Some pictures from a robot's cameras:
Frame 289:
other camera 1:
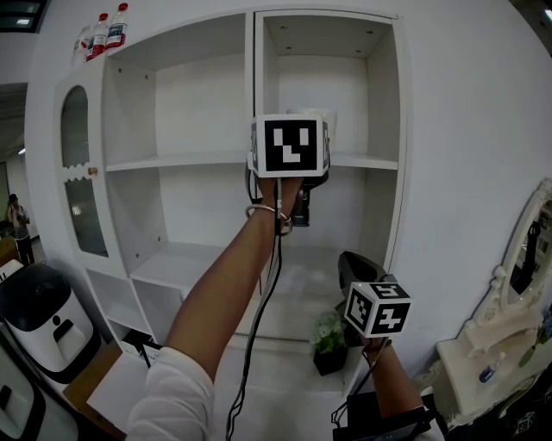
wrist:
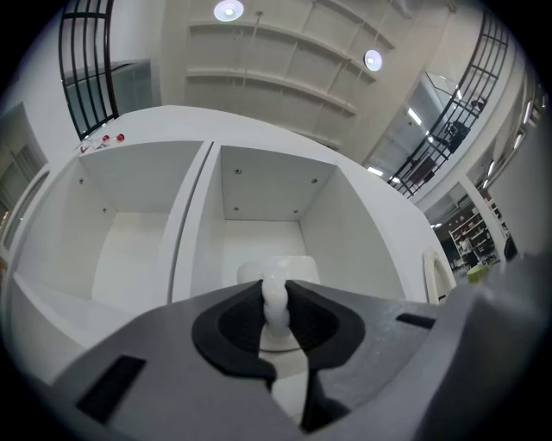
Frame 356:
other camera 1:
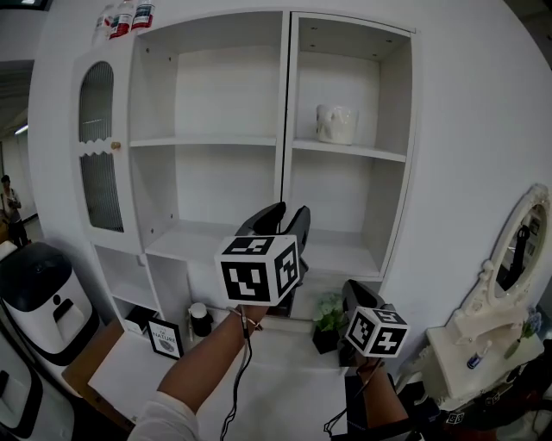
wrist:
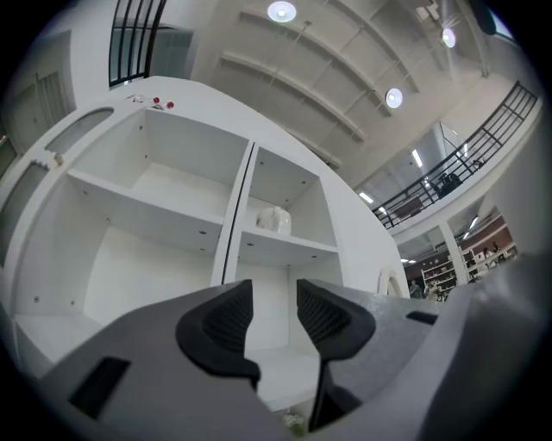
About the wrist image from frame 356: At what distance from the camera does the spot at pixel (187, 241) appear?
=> 292 millimetres
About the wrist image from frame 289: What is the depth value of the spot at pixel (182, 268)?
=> 92 millimetres
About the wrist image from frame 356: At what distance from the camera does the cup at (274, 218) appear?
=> 309 millimetres
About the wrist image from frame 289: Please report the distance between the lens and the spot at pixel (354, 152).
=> 4623 millimetres
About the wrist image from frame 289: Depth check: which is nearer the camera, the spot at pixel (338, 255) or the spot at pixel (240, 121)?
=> The spot at pixel (338, 255)
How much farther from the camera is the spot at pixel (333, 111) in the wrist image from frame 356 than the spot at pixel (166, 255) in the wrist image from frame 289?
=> 3730 millimetres
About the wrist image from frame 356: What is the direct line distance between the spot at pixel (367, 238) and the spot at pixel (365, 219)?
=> 314 millimetres
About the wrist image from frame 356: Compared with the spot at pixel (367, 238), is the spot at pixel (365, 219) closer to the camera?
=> No
